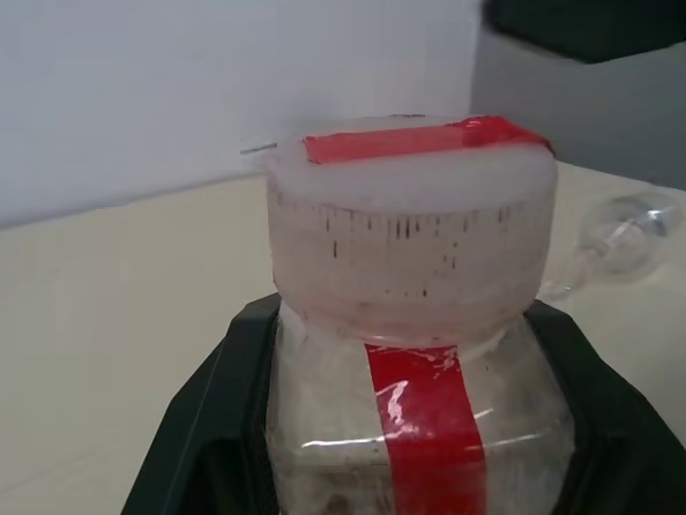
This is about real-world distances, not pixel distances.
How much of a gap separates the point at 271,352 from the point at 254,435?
14 millimetres

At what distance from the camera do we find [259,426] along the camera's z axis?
6.1cm

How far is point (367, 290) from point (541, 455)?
3.1 cm

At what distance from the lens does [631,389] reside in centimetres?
6.4

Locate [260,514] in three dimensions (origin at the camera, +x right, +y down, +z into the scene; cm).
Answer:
(-1.2, 3.7, 6.4)

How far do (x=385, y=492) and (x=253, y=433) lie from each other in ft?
0.062

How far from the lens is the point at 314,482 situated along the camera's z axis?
60 millimetres

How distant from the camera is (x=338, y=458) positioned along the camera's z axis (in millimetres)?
58

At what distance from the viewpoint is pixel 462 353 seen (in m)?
0.064

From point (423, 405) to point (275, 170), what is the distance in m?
0.037

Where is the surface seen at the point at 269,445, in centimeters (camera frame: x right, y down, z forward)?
(-1.0, 2.5, 6.1)

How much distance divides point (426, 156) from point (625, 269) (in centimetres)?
40.6

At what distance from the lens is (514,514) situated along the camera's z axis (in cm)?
6.2

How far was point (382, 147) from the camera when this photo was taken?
6.2 centimetres

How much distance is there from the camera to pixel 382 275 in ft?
0.192

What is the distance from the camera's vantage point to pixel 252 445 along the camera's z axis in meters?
0.059

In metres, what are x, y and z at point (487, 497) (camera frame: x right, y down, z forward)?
(0.019, 0.032, 0.059)
